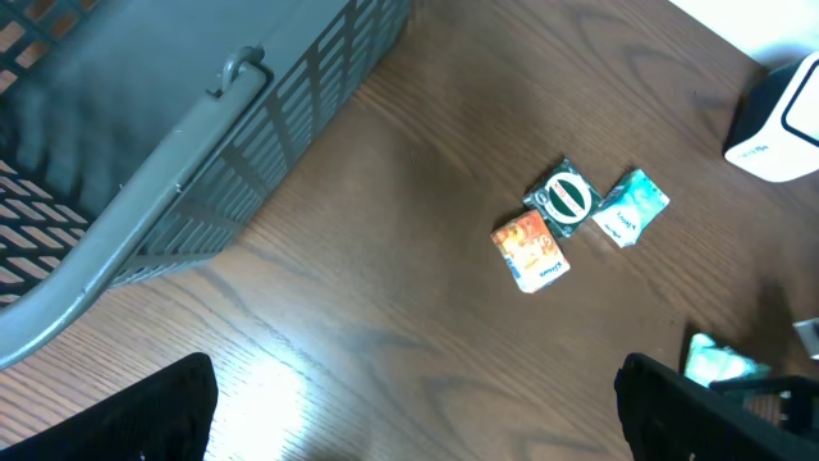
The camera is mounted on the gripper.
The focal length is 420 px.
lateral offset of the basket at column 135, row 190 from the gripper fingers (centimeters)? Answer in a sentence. Measured left/right from the fingertips, the basket at column 135, row 190 sits 11.4 cm to the left.
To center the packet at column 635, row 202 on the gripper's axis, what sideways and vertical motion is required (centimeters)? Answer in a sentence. Aligning the claw with the packet at column 635, row 202 in the gripper's frame takes 24.3 cm to the right and 9.9 cm down.
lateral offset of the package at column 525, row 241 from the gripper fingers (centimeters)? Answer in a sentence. Measured left/right from the fingertips, the package at column 525, row 241 sits 11.6 cm to the right.
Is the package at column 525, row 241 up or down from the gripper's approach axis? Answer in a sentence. In the end effector's frame, the vertical direction toward the package at column 525, row 241 is down.
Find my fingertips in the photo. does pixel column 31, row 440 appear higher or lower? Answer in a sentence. In the photo, pixel column 31, row 440 appears lower than the fingertips.
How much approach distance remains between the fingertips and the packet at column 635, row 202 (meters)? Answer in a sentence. Counting only the direction the gripper points, the packet at column 635, row 202 is ahead of the jaw tips by 0.349 m.
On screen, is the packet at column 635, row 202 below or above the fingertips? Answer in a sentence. The packet at column 635, row 202 appears above the fingertips in the image.
